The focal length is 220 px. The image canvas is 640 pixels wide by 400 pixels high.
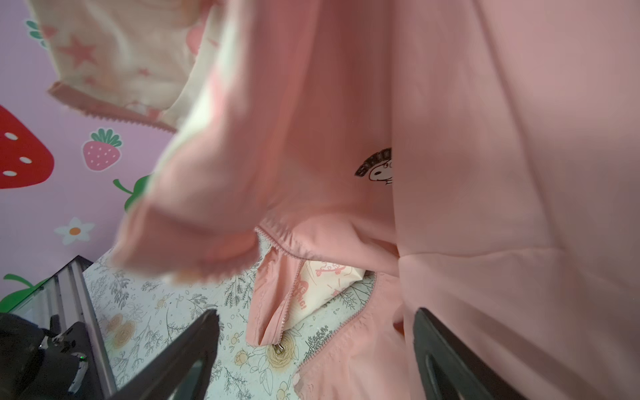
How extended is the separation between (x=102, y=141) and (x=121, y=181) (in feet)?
0.32

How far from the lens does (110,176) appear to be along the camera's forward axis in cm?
55.2

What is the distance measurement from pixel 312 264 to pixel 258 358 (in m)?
0.14

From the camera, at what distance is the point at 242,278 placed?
15.04 inches

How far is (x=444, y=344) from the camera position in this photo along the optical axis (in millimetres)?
72

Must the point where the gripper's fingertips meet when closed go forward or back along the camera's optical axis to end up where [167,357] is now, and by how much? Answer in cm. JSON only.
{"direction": "back", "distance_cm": 2.7}

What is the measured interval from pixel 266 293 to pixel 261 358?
7.9 cm

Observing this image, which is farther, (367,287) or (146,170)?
(146,170)

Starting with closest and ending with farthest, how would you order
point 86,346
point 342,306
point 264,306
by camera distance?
point 342,306, point 264,306, point 86,346

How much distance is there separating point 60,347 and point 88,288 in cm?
12.0

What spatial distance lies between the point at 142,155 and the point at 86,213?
0.575 ft

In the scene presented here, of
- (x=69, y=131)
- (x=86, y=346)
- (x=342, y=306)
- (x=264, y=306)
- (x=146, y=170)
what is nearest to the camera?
(x=342, y=306)

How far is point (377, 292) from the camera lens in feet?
0.98

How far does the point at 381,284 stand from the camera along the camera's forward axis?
0.988ft

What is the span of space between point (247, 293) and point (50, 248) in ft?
1.68

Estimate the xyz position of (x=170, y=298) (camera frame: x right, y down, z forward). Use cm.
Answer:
(-25.8, 17.1, 39.5)

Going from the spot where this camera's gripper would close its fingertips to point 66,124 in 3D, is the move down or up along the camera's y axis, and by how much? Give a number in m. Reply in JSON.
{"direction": "up", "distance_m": 0.191}

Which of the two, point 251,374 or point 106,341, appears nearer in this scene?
point 251,374

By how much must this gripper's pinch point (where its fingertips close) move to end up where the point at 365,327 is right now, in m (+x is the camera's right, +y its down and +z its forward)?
(0.062, 0.102, 0.182)

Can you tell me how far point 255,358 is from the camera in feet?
0.97

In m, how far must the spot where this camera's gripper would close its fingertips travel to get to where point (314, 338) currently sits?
0.23

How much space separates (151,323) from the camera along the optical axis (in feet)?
1.22

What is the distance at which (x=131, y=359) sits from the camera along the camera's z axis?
342mm

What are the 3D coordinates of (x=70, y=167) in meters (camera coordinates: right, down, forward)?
(-0.545, -0.059, 0.495)

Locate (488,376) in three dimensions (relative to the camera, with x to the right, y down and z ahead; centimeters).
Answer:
(4.6, 4.6, 6.0)

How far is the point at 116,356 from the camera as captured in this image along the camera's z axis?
35.2 cm
